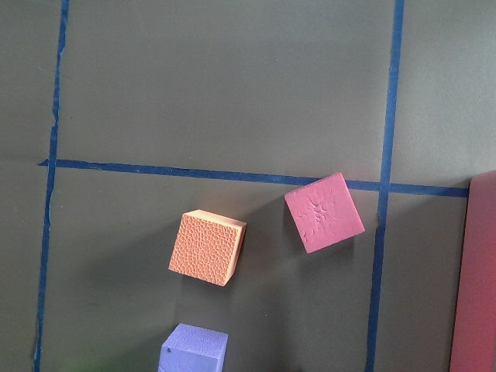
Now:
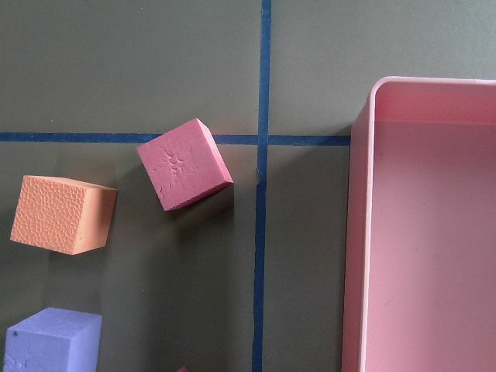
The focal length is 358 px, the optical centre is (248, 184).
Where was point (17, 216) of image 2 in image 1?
[175, 249]
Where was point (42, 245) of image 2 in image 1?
[197, 276]
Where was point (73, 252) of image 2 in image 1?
[224, 284]
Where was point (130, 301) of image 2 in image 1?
[254, 323]
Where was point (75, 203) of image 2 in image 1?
[228, 241]
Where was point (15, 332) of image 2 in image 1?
[168, 349]
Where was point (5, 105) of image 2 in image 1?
[148, 141]
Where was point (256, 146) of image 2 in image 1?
[377, 192]
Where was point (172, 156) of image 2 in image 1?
[316, 206]
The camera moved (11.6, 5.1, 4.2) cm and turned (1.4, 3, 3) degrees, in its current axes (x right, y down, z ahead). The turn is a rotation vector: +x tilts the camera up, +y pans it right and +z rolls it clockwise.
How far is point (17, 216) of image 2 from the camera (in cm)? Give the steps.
In image 1: (175, 249)
Lens distortion: small
Without the rotation = (175, 249) rotated by (-1.4, -3, -3) degrees = (159, 263)
Shift in x = 159 - 17 = 142 px
Pixels from centre = 159 - 248 = -89 px
Depth = (focal length × move right - pixels from centre × move ahead) / shift = (358 × 11.6 - (-89) × 4.2) / 142 = (4152.8 - (-373.8)) / 142 = 4526.6 / 142 = 31.9 cm
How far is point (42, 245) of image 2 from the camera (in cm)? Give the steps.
In image 1: (197, 276)
Lens distortion: small
Without the rotation = (197, 276) rotated by (-1.4, -3, -3) degrees = (183, 289)
Shift in x = 183 - 42 = 141 px
Pixels from centre = 183 - 248 = -65 px
Depth = (focal length × move right - pixels from centre × move ahead) / shift = (358 × 11.6 - (-65) × 4.2) / 141 = (4152.8 - (-273)) / 141 = 4425.8 / 141 = 31.4 cm
